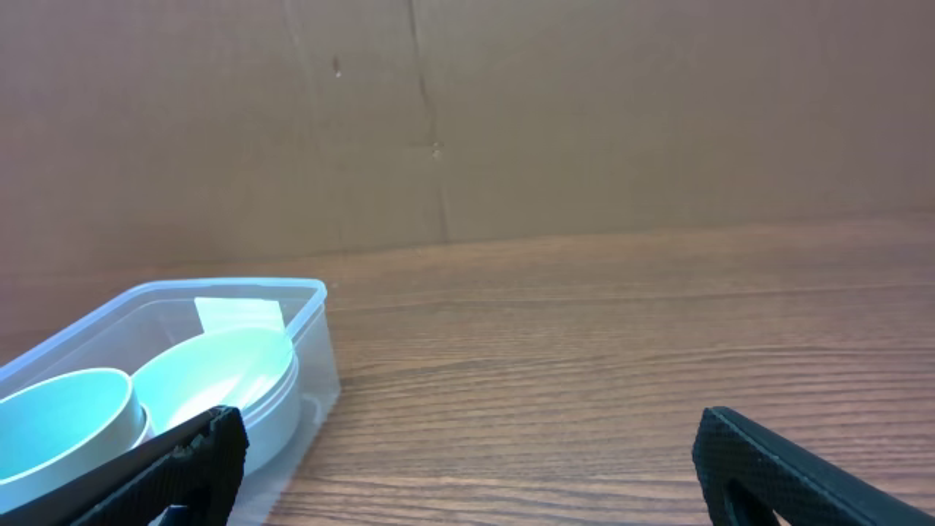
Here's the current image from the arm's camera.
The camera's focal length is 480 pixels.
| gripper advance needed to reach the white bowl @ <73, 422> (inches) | 4.5 |
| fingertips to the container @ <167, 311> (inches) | 15.5 |
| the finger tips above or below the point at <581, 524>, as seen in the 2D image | above |
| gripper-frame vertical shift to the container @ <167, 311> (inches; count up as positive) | -5.3 |
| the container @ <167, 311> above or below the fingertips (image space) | above |
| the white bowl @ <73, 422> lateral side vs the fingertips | left |
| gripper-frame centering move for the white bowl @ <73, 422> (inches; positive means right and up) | (-8.1, -4.3) |
